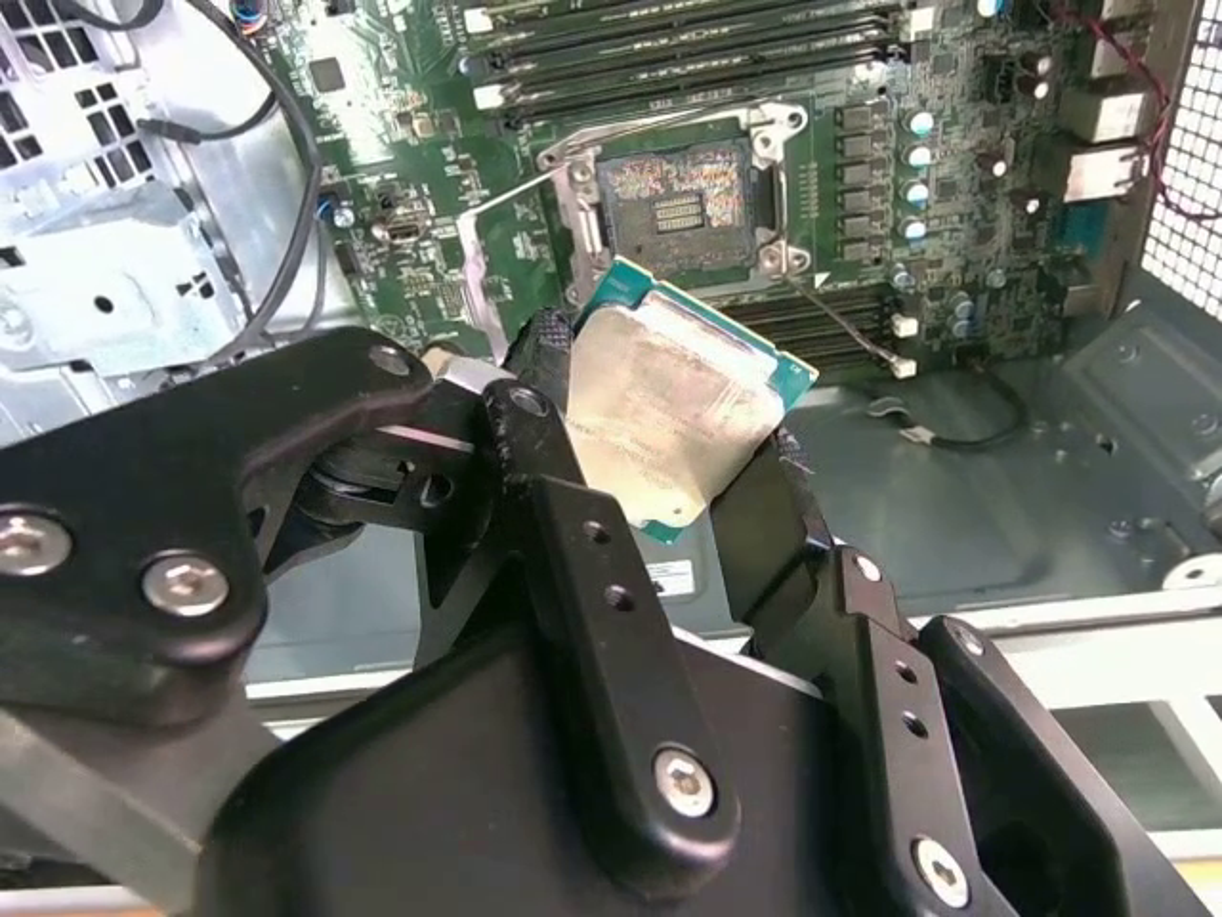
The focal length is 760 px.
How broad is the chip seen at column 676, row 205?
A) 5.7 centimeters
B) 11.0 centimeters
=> A) 5.7 centimeters
